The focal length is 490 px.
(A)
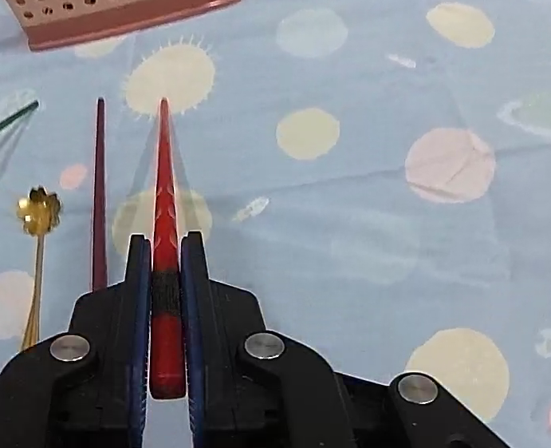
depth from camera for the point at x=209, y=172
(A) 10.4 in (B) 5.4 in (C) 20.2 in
A

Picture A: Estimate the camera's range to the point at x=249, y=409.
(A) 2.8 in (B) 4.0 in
A

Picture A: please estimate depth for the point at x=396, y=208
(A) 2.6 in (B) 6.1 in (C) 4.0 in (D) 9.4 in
D

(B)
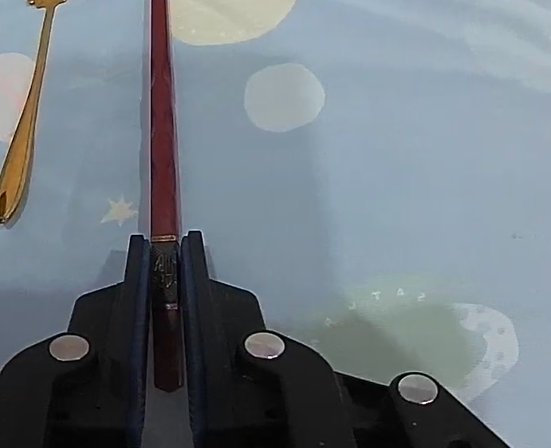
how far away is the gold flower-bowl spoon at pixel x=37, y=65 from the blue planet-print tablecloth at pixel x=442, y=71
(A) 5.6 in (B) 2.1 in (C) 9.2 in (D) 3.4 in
A

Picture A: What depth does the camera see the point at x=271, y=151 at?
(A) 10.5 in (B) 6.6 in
A

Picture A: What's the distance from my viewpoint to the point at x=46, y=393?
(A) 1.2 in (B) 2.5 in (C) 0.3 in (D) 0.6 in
B

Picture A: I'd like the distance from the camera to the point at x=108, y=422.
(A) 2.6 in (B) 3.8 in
A

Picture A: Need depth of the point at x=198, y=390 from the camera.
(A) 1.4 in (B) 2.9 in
B

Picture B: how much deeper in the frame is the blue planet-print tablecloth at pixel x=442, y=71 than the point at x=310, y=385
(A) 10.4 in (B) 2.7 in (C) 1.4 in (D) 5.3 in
B

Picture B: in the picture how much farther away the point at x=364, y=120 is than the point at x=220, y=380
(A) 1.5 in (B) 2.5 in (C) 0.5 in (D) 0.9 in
B

